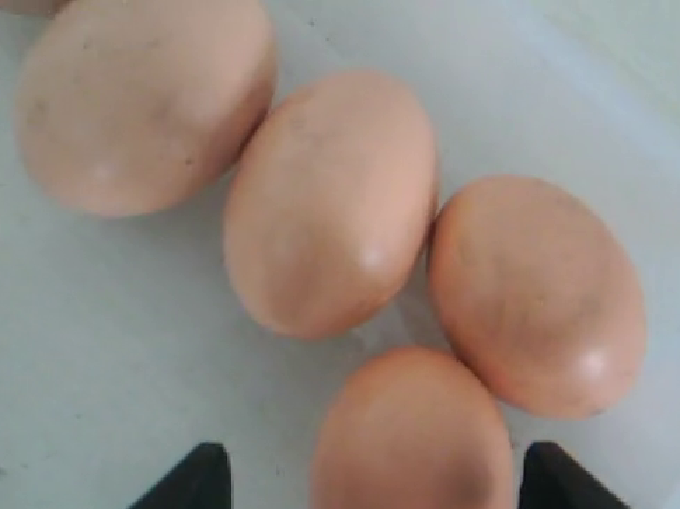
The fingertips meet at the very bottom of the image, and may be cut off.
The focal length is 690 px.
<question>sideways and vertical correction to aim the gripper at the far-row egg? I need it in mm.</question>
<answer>right 5 millimetres; down 3 millimetres</answer>
